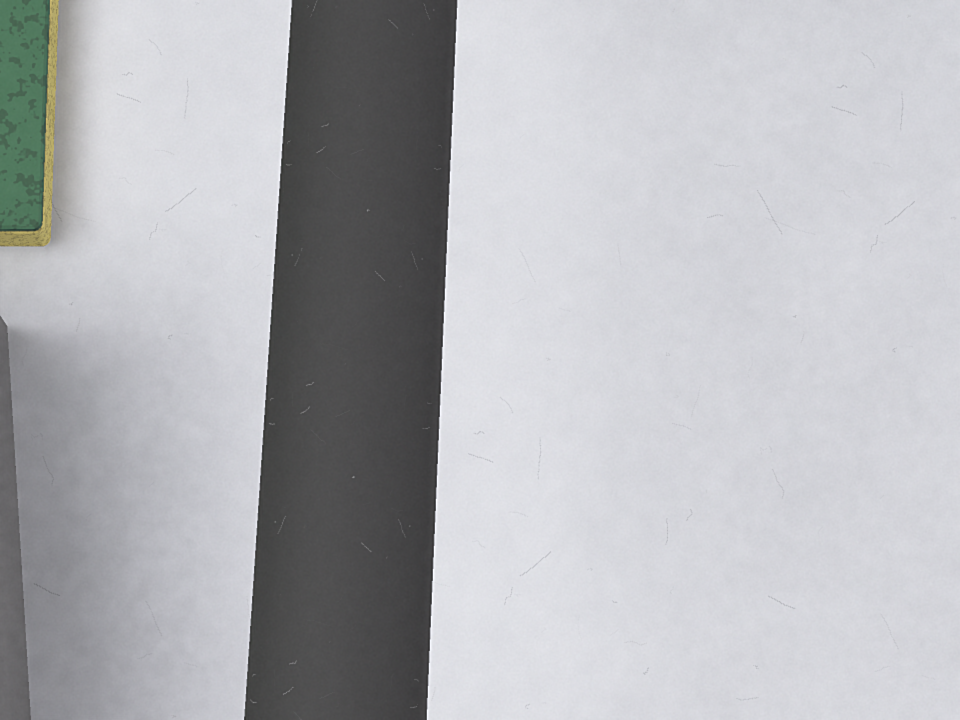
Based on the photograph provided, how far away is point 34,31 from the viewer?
1245 mm

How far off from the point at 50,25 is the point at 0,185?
0.07m

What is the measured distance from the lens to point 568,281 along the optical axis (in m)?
1.26

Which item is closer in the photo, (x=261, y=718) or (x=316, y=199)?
(x=261, y=718)

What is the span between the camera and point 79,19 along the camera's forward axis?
1280mm

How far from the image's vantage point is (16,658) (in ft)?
3.95

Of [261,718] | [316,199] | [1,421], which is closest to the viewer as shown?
[261,718]

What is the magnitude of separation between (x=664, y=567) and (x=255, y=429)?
15.8 cm

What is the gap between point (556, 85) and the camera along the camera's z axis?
1.28m

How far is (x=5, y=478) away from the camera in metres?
1.21

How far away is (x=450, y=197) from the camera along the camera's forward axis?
1268 mm

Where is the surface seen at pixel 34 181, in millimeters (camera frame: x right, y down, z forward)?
(-161, -64, 1235)

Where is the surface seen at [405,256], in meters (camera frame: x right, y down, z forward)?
(-0.019, -0.026, 0.864)

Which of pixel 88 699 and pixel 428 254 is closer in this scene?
pixel 428 254

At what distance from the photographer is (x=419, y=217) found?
0.87 metres

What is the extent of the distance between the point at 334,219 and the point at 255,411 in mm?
395

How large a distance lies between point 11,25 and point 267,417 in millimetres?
427

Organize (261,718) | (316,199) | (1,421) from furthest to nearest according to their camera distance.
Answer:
1. (1,421)
2. (316,199)
3. (261,718)

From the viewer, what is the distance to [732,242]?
4.153ft

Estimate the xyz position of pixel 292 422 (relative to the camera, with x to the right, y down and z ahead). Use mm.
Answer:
(-46, 15, 845)

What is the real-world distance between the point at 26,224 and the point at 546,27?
0.21 metres

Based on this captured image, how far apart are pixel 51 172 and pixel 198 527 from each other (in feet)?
0.47
